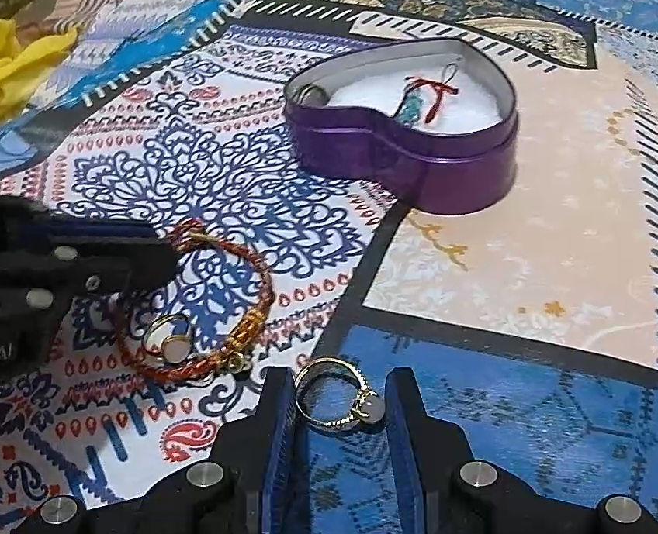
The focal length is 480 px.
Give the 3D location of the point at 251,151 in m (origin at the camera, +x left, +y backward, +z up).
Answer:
(0.037, -0.221, 0.055)

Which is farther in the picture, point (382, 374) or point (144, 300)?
point (144, 300)

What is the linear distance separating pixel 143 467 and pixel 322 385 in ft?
0.185

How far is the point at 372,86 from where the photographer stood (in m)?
0.215

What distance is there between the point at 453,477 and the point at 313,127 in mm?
148

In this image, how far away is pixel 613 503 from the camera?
0.065 metres

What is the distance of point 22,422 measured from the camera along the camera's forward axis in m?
0.121

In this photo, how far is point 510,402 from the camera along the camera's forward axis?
117mm

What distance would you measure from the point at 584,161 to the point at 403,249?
99 mm

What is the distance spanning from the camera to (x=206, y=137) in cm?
23.0

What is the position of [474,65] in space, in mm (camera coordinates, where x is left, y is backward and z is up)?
(-70, -209, 97)

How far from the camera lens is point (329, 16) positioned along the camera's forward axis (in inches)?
11.48

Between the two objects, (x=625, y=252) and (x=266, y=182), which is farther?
(x=266, y=182)

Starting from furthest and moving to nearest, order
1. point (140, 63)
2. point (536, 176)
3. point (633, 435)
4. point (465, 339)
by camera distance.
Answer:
point (140, 63), point (536, 176), point (465, 339), point (633, 435)

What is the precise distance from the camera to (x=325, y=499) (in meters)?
0.109

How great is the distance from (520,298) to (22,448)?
160 mm

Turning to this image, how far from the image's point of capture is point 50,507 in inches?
2.58

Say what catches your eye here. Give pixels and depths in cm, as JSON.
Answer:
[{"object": "pale stone", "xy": [341, 397], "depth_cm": 12.9}, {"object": "white stone", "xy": [174, 344], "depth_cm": 14.8}, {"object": "open purple heart-shaped tin", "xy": [465, 173], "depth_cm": 16.4}]
